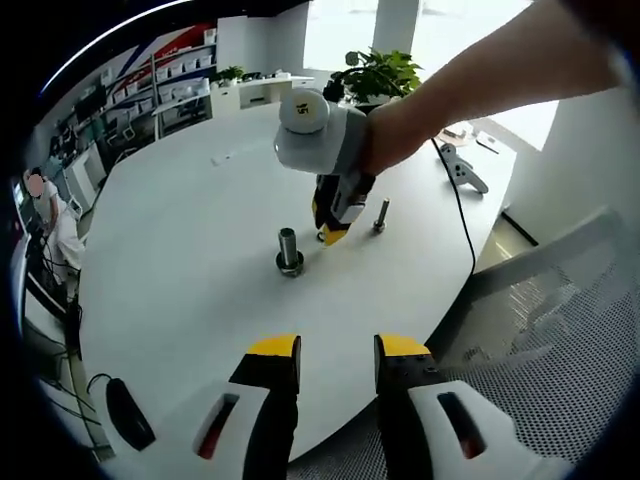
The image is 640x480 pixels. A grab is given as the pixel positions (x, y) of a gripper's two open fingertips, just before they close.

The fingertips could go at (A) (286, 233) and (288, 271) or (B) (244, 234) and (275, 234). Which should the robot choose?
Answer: A

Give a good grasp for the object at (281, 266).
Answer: [[270, 258], [306, 244]]

